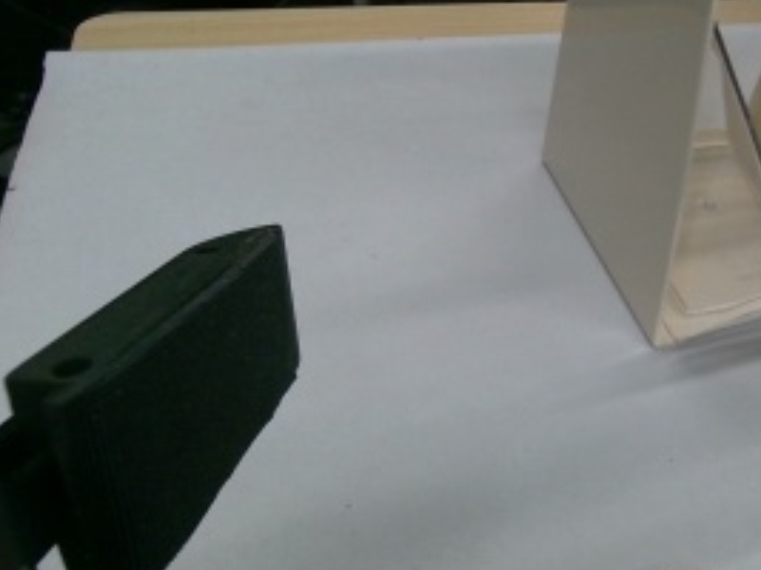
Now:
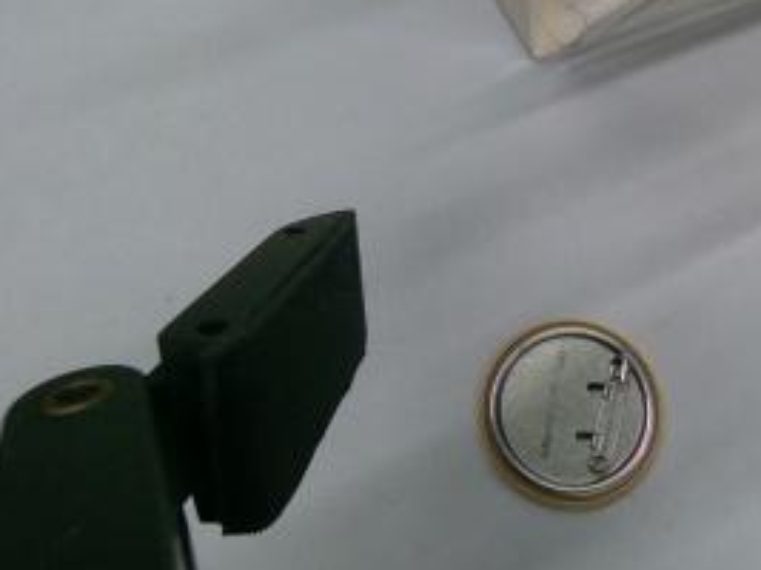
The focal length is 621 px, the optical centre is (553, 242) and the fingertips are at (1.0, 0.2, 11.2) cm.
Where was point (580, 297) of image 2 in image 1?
[697, 555]
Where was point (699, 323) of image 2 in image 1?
out of view
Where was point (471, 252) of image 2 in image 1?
[605, 500]
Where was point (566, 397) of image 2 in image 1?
out of view
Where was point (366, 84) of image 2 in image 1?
[519, 347]
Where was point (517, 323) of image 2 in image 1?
out of view
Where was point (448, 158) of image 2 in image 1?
[585, 416]
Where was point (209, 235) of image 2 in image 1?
[385, 452]
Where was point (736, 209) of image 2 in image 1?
out of view
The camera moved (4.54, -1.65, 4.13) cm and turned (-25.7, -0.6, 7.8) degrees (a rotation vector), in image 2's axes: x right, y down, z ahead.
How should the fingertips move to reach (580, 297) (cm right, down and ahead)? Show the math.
In image 1: (697, 555)
Lens distortion: small
With the camera's turn undone = (697, 555) rotated by (25.7, 0.6, -7.8) degrees = (708, 235)
Disparity in x = 708 - 580 = 128 px
Pixels from centre = 708 - 553 = 155 px
Depth = (focal length * move right - pixels from centre * move ahead) / disparity = (621 * 4.54 - 155 * 4.13) / 128 = (2819.34 - 640.15) / 128 = 2179.19 / 128 = 17.0 cm
Right of the camera = (x - centre x) * depth / focal length = (580 - 553) * 17.0 / 621 = 0.7 cm
Down from the camera = (y - centre y) * depth / focal length = (297 - 242) * 17.0 / 621 = 1.5 cm
From the fingertips = (right, down, depth) - fingertips = (0.7, 1.5, 17.0) - (1.0, 0.2, 11.2) = (-0.3, 1.3, 5.8) cm
Between the fingers? no
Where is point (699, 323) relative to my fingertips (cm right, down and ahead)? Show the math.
In image 1: out of view, so can't triangulate
Depth: about 16.6 cm
Right of the camera = (x - centre x) * depth / focal length = (699 - 553) * 16.6 / 621 = 3.9 cm
Down from the camera = (y - centre y) * depth / focal length = (323 - 242) * 16.6 / 621 = 2.2 cm
From the fingertips = (right, down, depth) - fingertips = (3.9, 2.2, 16.6) - (1.0, 0.2, 11.2) = (2.9, 2.0, 5.4) cm
Between the fingers? no
